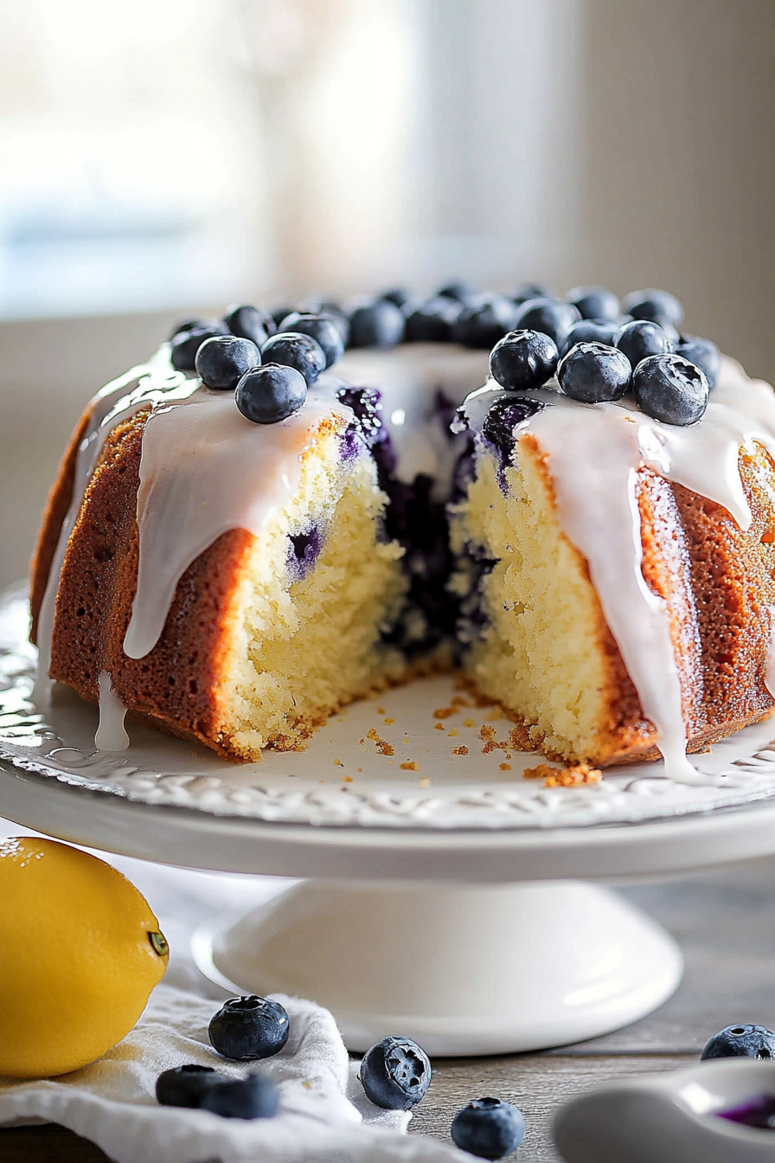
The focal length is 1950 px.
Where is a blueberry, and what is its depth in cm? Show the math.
Pixel: (249, 1028)
Opposite edges: (207, 1028), (286, 1024)
Apparent size = √((286 − 207)² + (1028 − 1024)²) = 79 px
True size ≈ 1.8 cm
Depth = focal length × true size / apparent size = 1950 × 1.8 / 79 = 44.4 cm
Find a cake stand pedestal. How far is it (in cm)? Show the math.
Pixel: (451, 960)
Opposite edges: (193, 950), (677, 971)
Apparent size = √((677 − 193)² + (971 − 950)²) = 484 px
True size ≈ 12.2 cm
Depth = focal length × true size / apparent size = 1950 × 12.2 / 484 = 49.2 cm
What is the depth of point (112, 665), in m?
0.489
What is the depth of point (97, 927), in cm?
43.4
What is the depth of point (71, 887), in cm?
43.8
